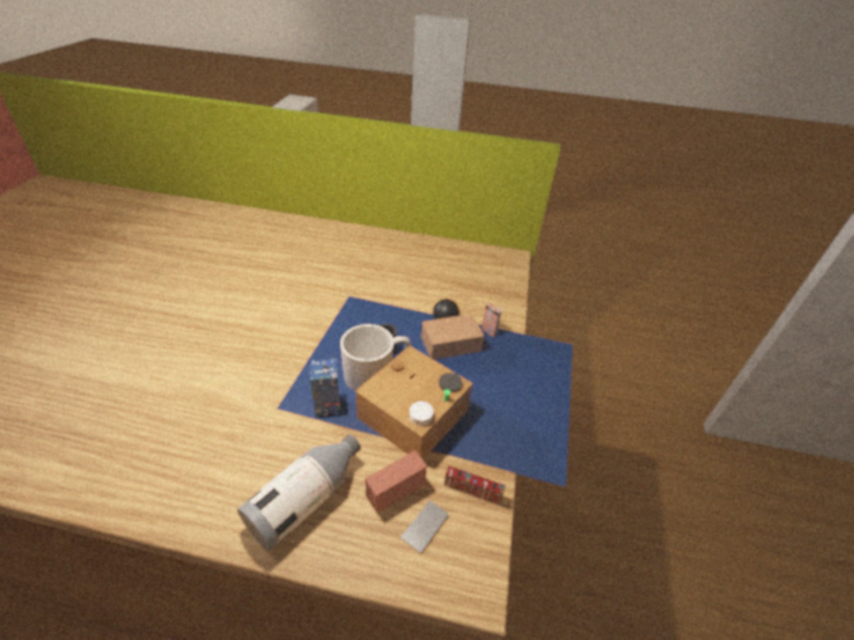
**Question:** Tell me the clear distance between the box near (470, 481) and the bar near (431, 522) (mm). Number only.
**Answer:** 34

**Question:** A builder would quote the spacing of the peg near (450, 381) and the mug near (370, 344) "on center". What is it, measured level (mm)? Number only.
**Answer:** 160

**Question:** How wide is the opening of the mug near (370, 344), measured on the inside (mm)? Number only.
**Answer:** 83

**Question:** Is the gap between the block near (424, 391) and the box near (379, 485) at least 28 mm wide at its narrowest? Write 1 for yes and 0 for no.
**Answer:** 0

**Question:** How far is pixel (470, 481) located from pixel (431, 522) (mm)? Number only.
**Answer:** 80

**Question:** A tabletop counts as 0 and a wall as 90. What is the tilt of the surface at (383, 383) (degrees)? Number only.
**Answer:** 0

